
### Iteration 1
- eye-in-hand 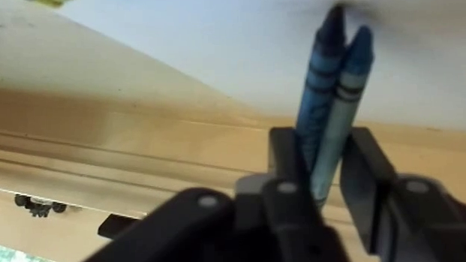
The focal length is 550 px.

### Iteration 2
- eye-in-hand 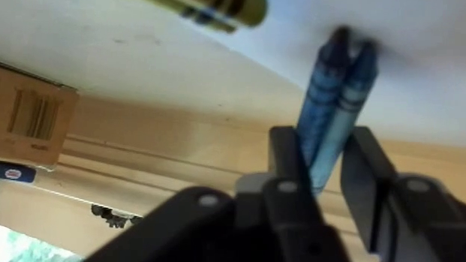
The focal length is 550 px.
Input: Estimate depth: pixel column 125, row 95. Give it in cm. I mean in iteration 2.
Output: Depth: 33.3 cm.
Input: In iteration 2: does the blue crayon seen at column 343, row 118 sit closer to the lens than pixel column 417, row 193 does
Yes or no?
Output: No
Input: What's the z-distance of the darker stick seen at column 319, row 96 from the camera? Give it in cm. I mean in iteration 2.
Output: The darker stick seen at column 319, row 96 sits about 13.9 cm away.
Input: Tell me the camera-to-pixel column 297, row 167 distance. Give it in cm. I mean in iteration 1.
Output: 13.7 cm, roughly.
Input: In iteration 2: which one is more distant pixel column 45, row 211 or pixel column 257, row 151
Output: That's pixel column 45, row 211.
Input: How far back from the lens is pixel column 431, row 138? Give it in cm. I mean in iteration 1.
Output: I'd say 28.7 cm.
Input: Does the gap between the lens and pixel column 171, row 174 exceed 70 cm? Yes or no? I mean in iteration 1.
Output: No
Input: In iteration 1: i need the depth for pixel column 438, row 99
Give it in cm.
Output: Its depth is about 20.3 cm.
